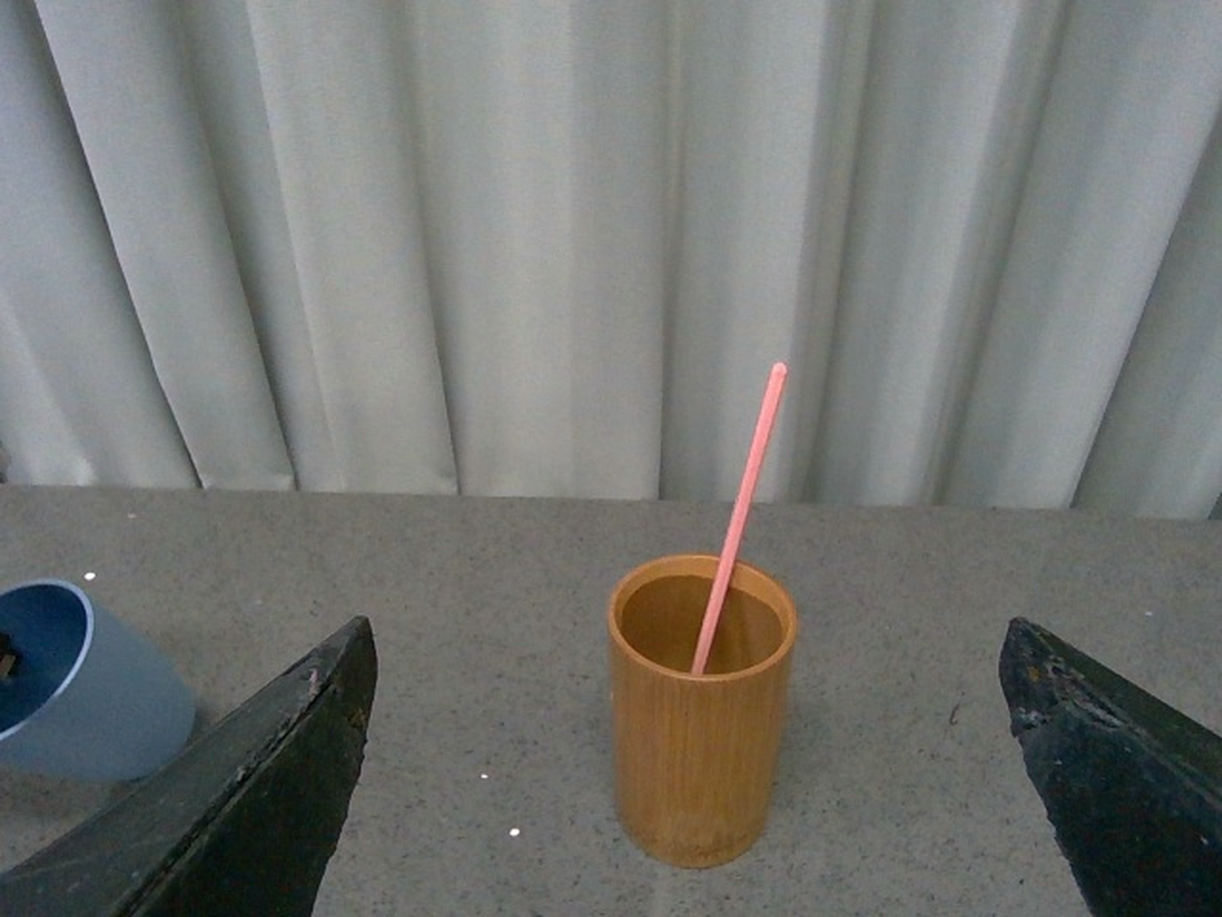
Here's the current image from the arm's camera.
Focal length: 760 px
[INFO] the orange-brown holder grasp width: 7.5 centimetres
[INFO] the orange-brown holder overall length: 15.0 centimetres
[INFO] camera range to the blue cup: 33.6 centimetres
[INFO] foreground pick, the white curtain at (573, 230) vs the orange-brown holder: the orange-brown holder
